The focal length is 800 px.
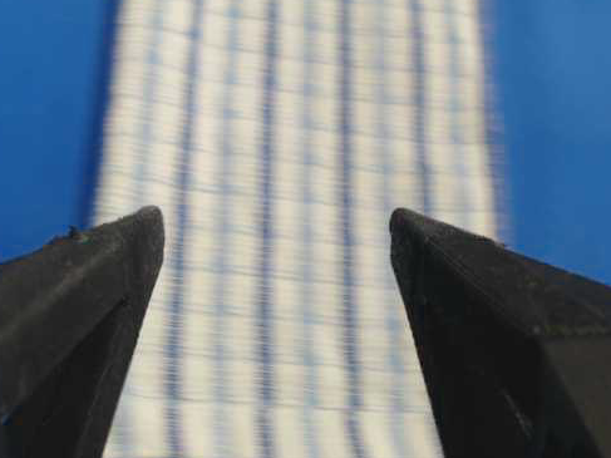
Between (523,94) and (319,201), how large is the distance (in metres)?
0.091

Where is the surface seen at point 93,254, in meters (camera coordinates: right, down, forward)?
(-0.034, 0.004, 0.126)

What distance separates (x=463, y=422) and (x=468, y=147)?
0.165 metres

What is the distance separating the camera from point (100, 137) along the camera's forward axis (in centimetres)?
24.9

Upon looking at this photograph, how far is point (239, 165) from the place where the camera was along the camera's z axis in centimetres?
25.8

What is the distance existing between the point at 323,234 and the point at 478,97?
8.1cm

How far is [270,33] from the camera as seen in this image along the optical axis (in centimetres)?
27.6

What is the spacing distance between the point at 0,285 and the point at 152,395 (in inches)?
4.96

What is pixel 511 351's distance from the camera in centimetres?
10.0

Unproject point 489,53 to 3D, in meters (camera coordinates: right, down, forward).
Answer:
(0.068, -0.065, 0.295)

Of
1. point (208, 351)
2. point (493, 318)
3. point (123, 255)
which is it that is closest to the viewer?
point (493, 318)

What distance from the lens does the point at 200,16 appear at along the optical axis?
271 millimetres

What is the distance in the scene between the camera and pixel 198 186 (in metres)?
0.252

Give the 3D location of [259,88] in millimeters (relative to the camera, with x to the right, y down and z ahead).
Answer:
(-16, -48, 269)

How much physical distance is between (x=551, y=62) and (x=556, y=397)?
0.235m

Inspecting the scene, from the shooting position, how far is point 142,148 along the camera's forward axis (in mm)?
252

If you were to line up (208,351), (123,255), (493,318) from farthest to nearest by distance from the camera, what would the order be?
(208,351)
(123,255)
(493,318)

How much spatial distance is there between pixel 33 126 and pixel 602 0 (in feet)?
0.732

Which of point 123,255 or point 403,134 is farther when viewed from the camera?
point 403,134

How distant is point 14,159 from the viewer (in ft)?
0.789

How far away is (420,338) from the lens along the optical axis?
0.145 meters

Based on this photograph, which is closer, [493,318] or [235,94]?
[493,318]
